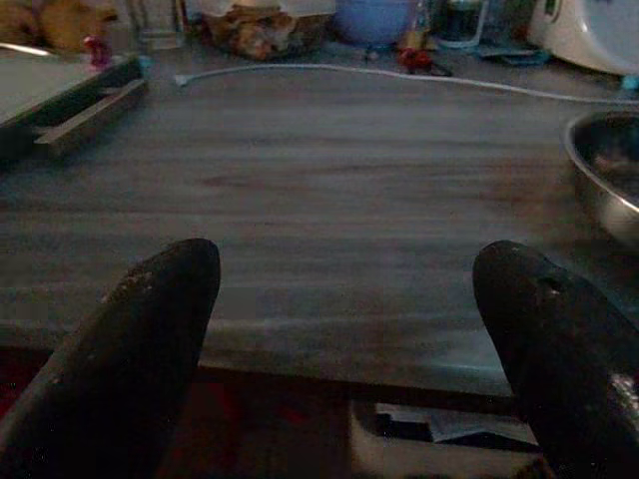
Is the spot at pixel (281,31) in excess of 80 cm from the lens? Answer in JSON.
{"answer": false}

Give me the range from the camera to the spot at pixel (111,111). (Unit: centimetres) Answer in JSON.
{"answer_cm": 30.1}

What depth would a depth sensor at the camera report for the spot at pixel (176,257)? (Unit: centimetres) Answer in JSON.
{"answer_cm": 8.8}

Given the spot at pixel (601,178) and the spot at pixel (306,327), return the one closer to the camera. Answer in JSON.
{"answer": "spot at pixel (306,327)"}

